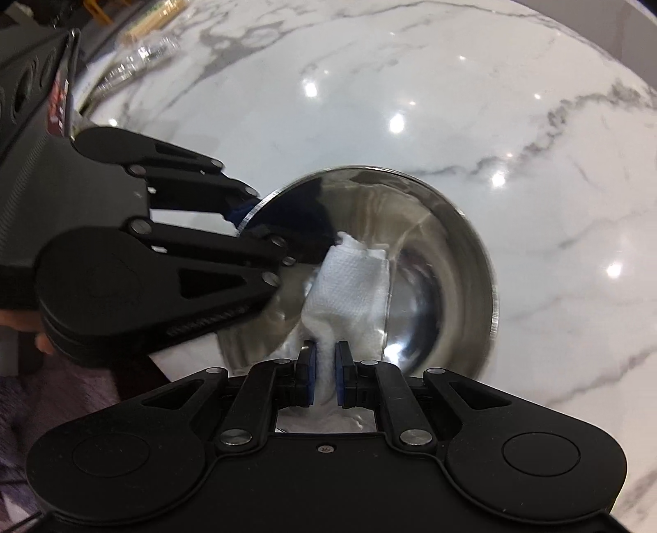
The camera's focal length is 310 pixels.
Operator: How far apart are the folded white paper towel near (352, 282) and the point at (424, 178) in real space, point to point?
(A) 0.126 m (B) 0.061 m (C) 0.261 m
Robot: A
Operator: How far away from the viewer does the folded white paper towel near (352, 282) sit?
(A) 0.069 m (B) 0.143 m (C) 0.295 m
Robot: B
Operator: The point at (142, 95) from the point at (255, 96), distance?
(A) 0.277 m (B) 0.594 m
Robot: A
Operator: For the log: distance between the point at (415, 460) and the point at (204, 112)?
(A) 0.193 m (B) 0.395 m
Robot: B
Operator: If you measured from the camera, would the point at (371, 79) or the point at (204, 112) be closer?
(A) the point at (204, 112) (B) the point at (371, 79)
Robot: B
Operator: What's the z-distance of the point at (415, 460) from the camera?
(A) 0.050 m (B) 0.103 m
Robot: A
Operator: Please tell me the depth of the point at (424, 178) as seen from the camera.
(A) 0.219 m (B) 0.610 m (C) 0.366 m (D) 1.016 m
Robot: A
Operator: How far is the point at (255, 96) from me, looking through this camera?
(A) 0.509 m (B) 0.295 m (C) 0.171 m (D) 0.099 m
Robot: B
